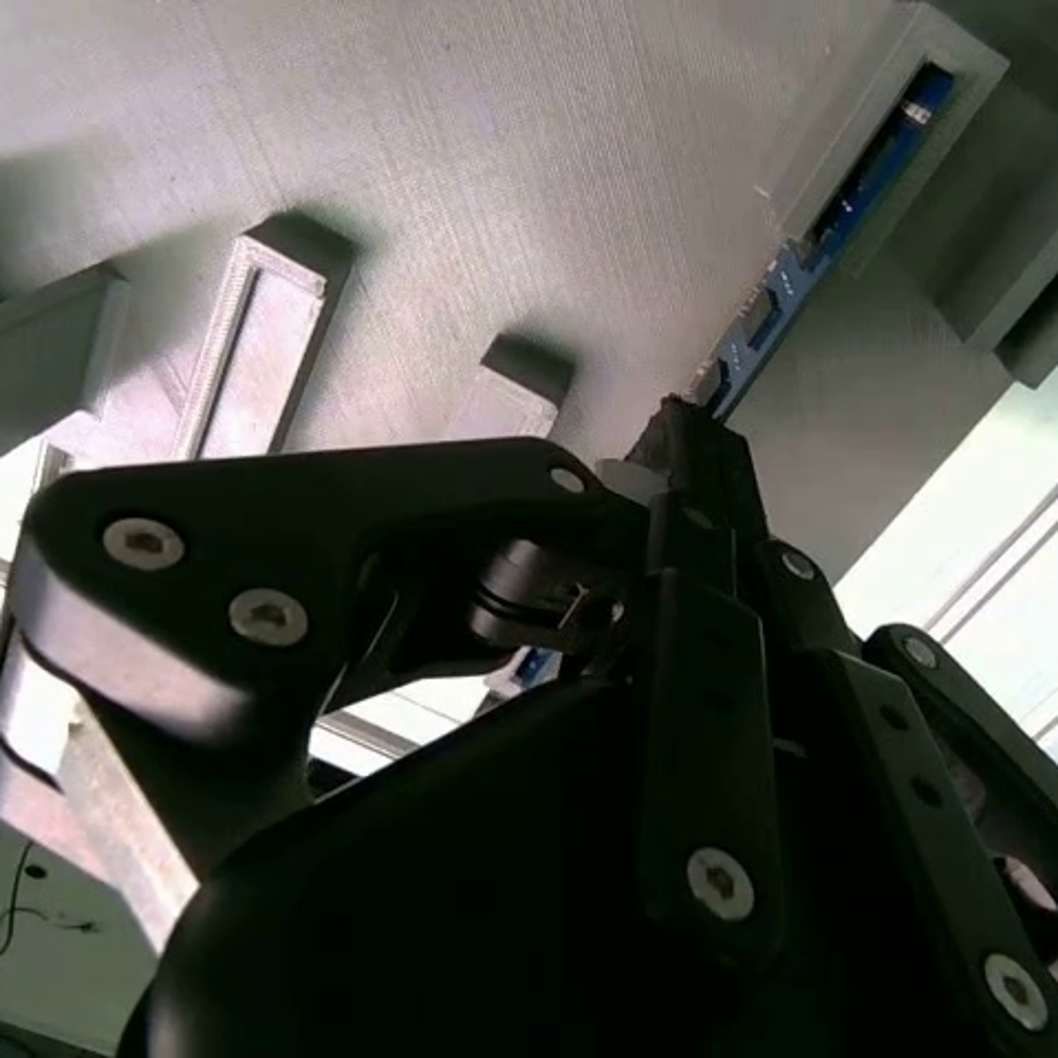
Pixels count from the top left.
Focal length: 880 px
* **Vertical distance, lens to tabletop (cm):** 16.0
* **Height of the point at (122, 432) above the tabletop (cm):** 0.0
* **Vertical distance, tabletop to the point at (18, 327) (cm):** 2.7
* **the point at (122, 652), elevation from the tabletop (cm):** 11.2
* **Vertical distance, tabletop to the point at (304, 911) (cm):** 12.9
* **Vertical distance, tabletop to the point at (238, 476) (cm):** 8.8
